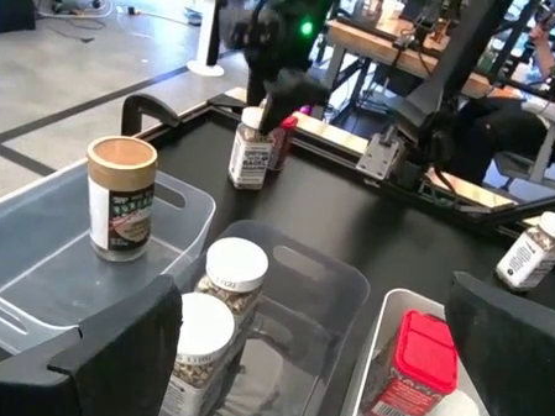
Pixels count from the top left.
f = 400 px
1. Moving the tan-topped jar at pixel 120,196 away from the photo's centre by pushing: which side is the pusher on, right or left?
right
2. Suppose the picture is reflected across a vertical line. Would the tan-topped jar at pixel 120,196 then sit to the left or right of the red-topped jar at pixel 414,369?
right
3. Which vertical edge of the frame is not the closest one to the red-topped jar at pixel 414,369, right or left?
left
